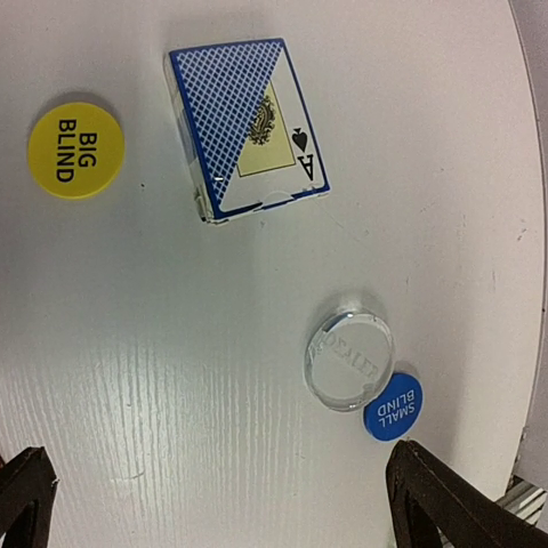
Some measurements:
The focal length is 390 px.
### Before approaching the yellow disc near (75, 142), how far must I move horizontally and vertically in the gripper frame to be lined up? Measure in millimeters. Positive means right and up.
-70, 68

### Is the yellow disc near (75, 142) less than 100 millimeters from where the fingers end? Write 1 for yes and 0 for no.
0

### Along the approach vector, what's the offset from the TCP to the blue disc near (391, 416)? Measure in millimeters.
111

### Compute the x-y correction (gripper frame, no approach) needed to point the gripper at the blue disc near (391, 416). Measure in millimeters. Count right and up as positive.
119, -106

